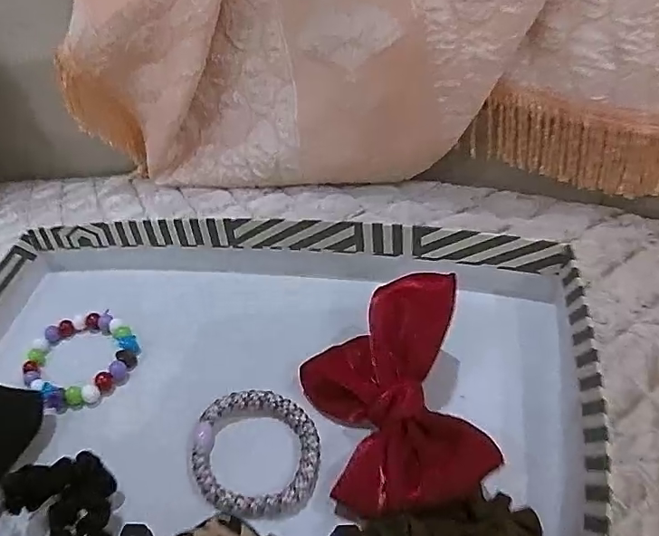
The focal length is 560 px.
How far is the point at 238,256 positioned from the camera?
1.023 ft

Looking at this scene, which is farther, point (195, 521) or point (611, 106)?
point (611, 106)

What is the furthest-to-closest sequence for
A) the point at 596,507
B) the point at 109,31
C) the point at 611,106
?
the point at 109,31 → the point at 611,106 → the point at 596,507

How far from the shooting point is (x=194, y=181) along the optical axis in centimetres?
41.7

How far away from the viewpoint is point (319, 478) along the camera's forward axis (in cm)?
21.4

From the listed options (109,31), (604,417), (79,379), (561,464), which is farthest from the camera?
(109,31)

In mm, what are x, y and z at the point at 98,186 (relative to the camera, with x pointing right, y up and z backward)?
(-197, 78, -459)

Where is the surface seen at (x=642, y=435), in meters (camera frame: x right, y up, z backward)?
(0.145, -0.065, -0.217)

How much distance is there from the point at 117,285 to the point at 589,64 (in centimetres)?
31.0

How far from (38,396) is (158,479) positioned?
7.6 cm

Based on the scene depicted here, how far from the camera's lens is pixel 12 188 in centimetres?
50.2

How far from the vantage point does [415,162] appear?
359 mm

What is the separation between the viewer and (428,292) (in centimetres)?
23.1

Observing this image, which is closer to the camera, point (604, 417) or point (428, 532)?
point (428, 532)

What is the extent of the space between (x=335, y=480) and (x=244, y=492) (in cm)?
3.7

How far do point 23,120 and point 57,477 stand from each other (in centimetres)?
42.1

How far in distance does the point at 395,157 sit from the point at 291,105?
7.6cm

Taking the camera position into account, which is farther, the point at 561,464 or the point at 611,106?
the point at 611,106

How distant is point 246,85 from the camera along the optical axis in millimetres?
376

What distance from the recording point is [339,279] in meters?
0.304

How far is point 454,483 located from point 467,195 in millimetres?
232

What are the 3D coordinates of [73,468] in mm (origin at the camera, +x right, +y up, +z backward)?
(-105, -80, -202)

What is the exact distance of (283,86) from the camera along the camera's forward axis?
364mm
